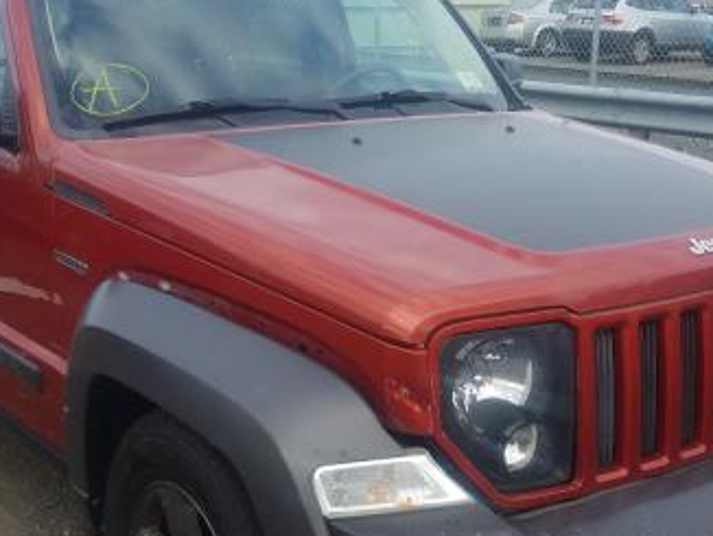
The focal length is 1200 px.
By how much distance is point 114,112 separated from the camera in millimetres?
3348

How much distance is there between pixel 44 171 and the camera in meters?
3.25

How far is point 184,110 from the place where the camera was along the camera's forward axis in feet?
11.2

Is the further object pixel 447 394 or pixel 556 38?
pixel 556 38

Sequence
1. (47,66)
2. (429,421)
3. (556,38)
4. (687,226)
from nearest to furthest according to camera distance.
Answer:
(429,421) → (687,226) → (47,66) → (556,38)

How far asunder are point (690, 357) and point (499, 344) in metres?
0.50

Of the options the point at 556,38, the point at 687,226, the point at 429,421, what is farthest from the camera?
the point at 556,38

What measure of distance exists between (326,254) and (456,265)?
268mm

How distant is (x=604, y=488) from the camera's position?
2443 mm

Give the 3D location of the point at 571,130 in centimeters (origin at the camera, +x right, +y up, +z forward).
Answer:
(68, 43, 383)

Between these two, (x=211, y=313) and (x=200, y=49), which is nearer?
(x=211, y=313)

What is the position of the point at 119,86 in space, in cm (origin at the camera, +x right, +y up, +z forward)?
(-67, 51, 341)

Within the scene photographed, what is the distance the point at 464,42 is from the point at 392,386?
2374 millimetres

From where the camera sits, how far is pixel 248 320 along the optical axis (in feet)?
8.39

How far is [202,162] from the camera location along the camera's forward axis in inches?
121

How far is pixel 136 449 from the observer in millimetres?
2774

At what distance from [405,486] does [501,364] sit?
0.32m

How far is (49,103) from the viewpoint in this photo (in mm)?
3328

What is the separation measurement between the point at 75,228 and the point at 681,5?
1049cm

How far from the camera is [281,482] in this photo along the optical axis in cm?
226

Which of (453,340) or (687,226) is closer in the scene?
(453,340)

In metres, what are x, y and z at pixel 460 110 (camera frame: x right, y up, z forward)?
(0.34, 0.51, 3.93)

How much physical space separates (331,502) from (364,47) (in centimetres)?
211
